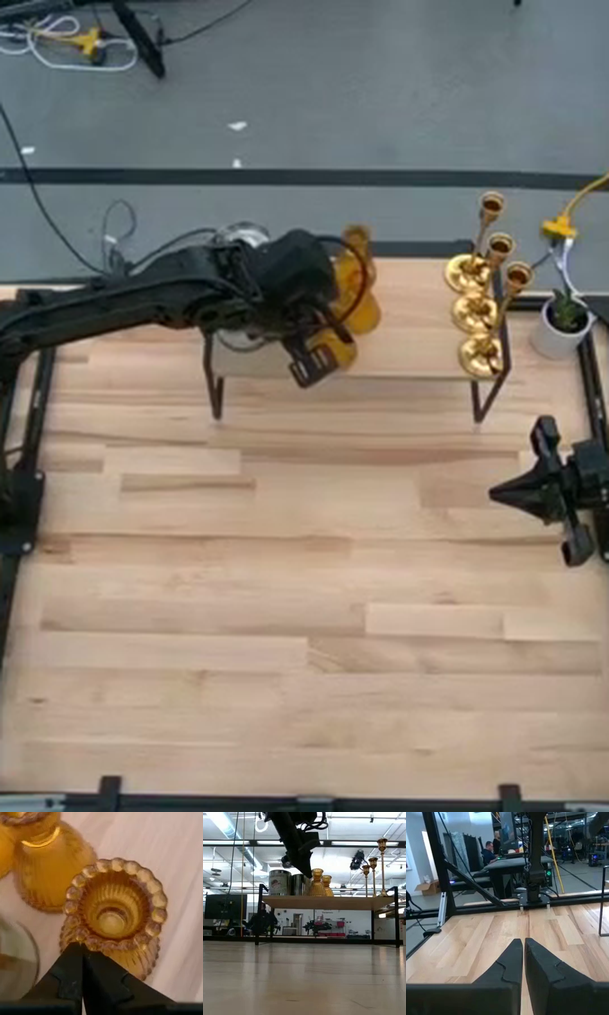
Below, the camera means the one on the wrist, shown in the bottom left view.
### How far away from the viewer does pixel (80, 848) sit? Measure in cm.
16.8 centimetres

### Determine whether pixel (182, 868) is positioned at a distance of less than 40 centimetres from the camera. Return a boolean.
true

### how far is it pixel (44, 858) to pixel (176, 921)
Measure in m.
0.231 metres

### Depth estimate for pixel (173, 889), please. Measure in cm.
34.8 centimetres

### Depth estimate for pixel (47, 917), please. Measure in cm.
18.4 centimetres

